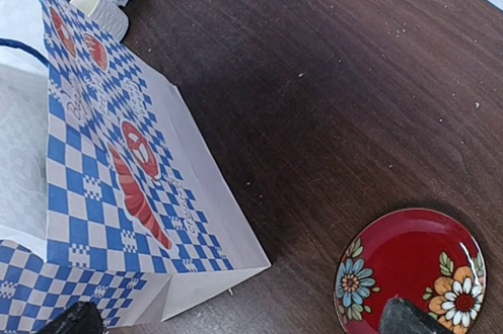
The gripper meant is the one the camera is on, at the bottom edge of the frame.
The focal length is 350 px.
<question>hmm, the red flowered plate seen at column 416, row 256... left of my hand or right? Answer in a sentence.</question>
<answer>To reach the red flowered plate seen at column 416, row 256, the hand has to go right.</answer>
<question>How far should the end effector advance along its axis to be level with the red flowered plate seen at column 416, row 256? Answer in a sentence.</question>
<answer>The fingertips would draw even with the red flowered plate seen at column 416, row 256 after a forward move of 17 centimeters.</answer>
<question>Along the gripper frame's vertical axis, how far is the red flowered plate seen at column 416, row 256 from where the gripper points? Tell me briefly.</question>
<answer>It's 14 centimeters down in the gripper's frame.</answer>
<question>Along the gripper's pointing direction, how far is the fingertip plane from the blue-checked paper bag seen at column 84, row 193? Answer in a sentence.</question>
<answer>The fingertips would draw even with the blue-checked paper bag seen at column 84, row 193 after a forward move of 6 centimeters.</answer>
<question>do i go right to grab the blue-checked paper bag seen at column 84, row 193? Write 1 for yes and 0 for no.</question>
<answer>0</answer>
